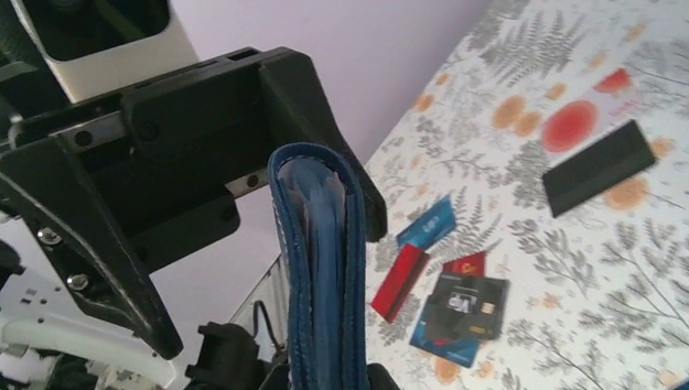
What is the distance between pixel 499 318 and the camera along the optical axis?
0.391m

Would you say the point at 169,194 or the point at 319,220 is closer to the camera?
the point at 319,220

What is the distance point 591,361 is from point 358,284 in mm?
298

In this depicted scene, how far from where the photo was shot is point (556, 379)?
0.329m

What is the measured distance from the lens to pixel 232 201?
20.1 centimetres

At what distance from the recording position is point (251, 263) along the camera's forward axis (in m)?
0.836

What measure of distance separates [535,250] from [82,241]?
36.0 centimetres

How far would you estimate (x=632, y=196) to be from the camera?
1.162ft

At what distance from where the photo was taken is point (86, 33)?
14.4 cm

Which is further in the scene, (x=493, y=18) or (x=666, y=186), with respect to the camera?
(x=493, y=18)

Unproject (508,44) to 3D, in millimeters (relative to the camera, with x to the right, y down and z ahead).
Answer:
(197, -180, 584)

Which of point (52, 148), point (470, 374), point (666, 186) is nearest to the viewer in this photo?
point (52, 148)

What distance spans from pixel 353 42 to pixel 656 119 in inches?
16.80

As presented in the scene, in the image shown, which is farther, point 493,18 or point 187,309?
point 187,309

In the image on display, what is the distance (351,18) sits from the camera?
678 mm

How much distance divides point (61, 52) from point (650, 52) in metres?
0.437

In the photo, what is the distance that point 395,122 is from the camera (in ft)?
2.497

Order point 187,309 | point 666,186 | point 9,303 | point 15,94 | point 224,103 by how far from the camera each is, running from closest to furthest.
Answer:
point 224,103
point 15,94
point 666,186
point 9,303
point 187,309

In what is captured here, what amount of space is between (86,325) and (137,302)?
1.283 ft

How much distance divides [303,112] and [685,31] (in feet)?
1.239

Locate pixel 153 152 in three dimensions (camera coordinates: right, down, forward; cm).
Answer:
(-6.9, -1.5, 16.9)

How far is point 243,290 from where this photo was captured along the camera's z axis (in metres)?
0.857

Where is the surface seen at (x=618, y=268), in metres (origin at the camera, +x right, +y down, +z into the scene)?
(0.192, 0.052, 0.334)
